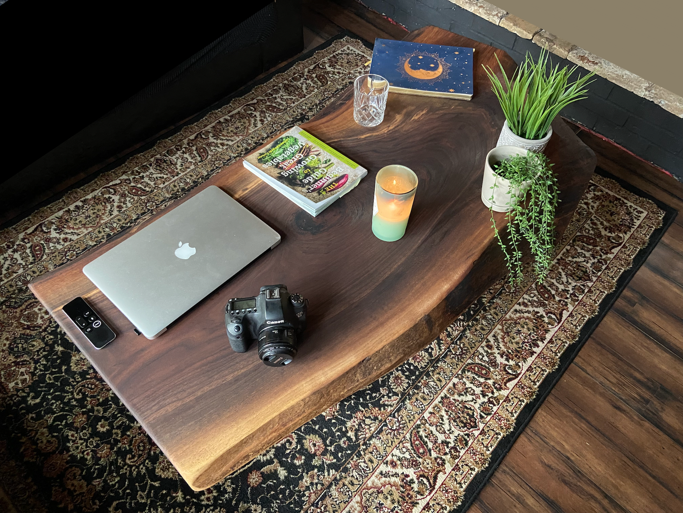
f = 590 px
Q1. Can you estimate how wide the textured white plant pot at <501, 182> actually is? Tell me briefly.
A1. About 13.0 cm.

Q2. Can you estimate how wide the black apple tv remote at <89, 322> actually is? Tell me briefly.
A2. About 4.2 cm.

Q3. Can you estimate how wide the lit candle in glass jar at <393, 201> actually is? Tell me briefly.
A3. About 7.2 cm.

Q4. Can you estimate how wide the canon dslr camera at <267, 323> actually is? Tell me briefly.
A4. About 13.7 cm.

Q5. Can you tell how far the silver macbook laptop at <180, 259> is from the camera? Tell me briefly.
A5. 114.0 cm, roughly.

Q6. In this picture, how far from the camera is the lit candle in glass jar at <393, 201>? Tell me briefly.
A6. The camera is 110.4 cm from the lit candle in glass jar at <393, 201>.

